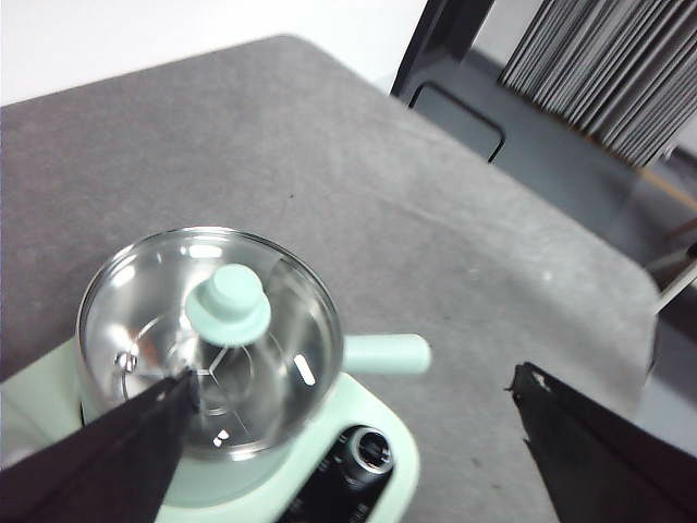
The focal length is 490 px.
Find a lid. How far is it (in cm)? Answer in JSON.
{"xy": [216, 302], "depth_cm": 27.2}
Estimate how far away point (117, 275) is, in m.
0.301
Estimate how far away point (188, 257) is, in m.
0.335
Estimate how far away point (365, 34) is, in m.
1.203
